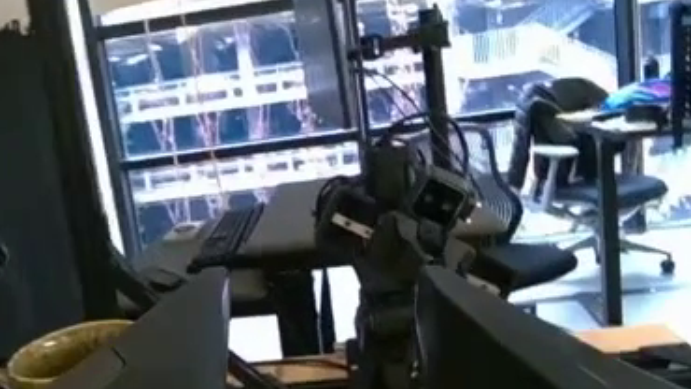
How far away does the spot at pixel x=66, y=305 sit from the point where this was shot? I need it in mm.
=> 3258 mm
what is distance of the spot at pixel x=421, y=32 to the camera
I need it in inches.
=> 54.2 in
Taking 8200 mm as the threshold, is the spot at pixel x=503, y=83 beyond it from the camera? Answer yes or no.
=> No
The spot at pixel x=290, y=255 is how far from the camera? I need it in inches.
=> 44.2 in
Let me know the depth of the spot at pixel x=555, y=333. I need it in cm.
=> 8.3 cm
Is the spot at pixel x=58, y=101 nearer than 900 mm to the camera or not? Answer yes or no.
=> Yes
